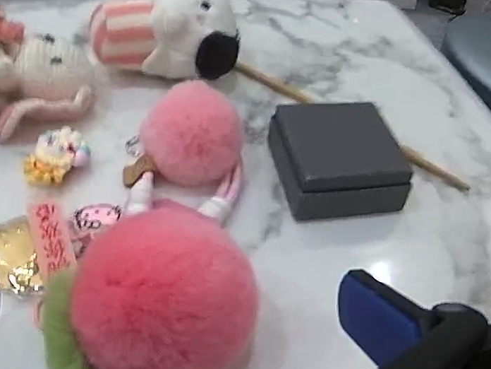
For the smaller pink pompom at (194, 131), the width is 57 mm.
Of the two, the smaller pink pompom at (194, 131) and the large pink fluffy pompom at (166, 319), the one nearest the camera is the large pink fluffy pompom.
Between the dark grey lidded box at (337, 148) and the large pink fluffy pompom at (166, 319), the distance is 157 mm.
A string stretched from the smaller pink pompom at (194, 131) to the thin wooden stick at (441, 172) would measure 170 mm.
